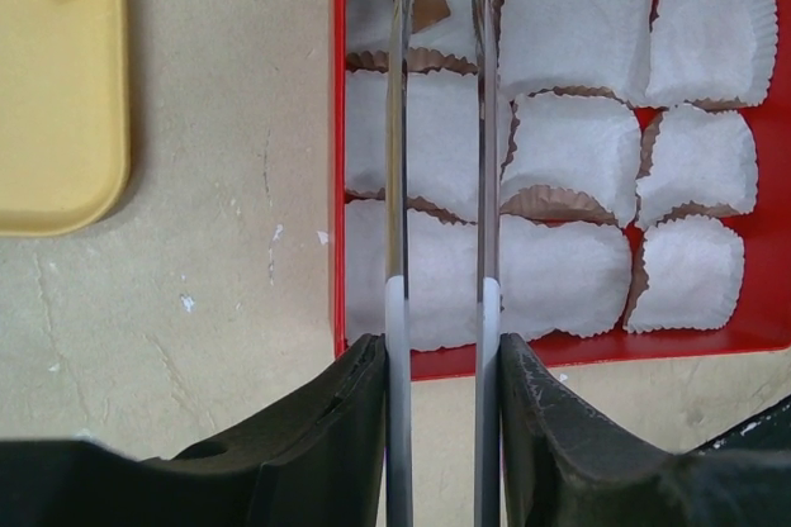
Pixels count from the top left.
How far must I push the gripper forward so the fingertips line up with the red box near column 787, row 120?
175 millimetres.

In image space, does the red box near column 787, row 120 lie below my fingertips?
No.

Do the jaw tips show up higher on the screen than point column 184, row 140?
No.

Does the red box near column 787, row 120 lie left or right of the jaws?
Right.

